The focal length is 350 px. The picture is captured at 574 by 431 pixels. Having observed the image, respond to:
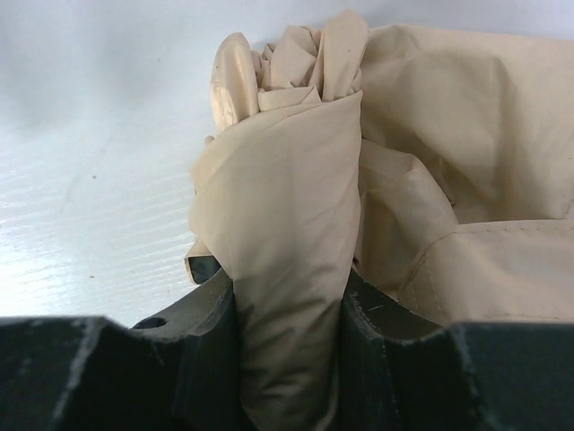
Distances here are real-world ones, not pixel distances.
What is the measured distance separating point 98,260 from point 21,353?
0.500 ft

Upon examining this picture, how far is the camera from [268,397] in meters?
0.104

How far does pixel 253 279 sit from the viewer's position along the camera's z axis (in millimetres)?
105

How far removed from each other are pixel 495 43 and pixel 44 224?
226 mm

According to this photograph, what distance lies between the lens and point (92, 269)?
0.562ft

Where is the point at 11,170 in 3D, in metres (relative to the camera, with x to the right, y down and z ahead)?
(-0.138, -0.022, 0.171)

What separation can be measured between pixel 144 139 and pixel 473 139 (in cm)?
15.3

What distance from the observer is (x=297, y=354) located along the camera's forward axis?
0.338ft

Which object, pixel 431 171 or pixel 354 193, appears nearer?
pixel 354 193

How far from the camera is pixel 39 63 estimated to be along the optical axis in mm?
168

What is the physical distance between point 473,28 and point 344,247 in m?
0.126

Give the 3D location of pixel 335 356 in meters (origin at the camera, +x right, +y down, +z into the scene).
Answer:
(0.013, 0.043, 0.104)

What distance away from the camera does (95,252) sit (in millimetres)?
171

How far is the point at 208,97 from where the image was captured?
166 mm

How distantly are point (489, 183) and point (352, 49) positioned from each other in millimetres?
92

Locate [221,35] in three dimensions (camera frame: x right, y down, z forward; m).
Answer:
(-0.033, -0.085, 0.165)

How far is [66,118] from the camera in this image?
16.9cm

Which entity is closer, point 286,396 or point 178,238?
point 286,396

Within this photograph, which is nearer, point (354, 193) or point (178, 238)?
point (354, 193)

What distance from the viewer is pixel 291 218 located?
0.103 metres

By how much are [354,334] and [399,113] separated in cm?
11.0
